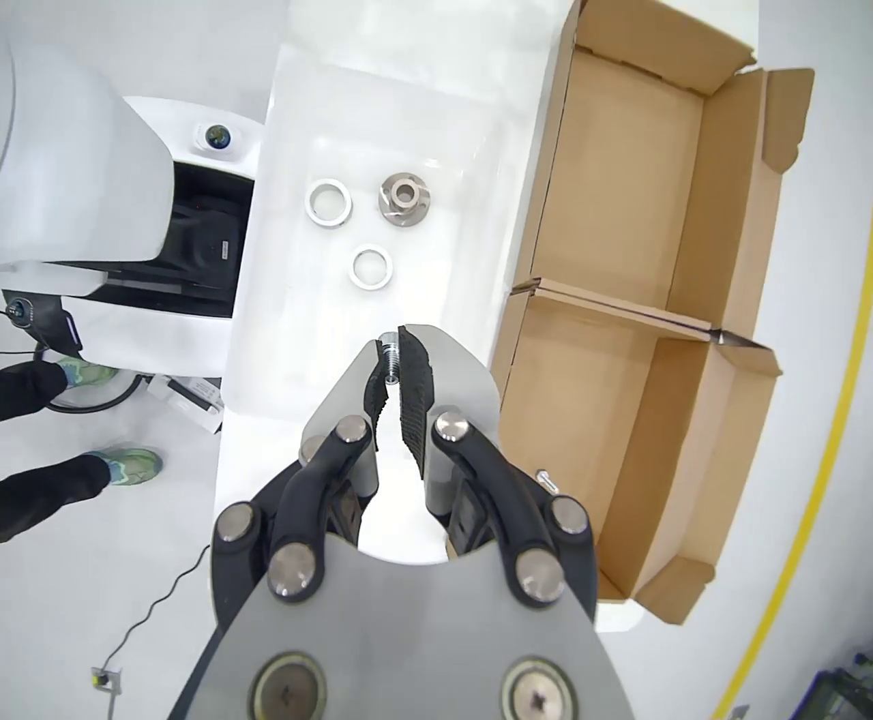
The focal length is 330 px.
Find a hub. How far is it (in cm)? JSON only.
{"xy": [406, 200], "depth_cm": 35.2}
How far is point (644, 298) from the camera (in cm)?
39.4
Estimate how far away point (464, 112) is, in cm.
35.9
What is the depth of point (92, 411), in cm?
100.3
